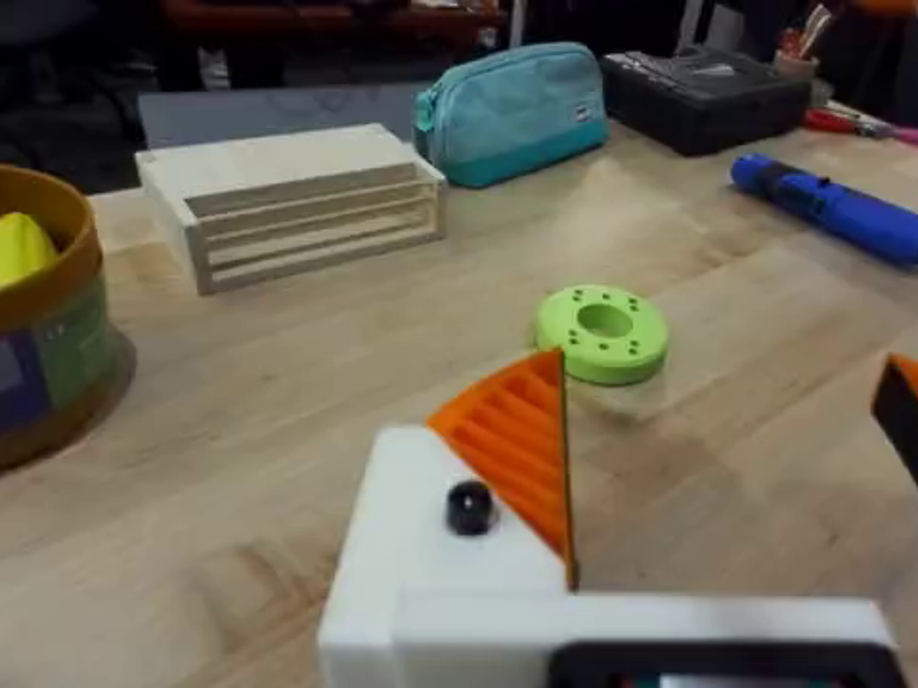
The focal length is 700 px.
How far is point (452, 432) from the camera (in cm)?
17.0
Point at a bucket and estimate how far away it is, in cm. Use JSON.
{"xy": [35, 341], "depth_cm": 29.9}
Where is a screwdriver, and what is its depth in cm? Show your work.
Location: (855, 216)
Edges: (835, 234), (853, 189)
Span in the image = √((853 − 835)² + (234 − 189)²) = 48 px
Real span ≈ 4.3 cm
Distance = focal length × real span / span in the image = 700 × 4.3 / 48 = 62.7 cm
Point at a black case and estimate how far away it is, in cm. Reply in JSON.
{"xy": [706, 98], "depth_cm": 73.6}
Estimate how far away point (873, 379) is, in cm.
48.8
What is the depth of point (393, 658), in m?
0.127
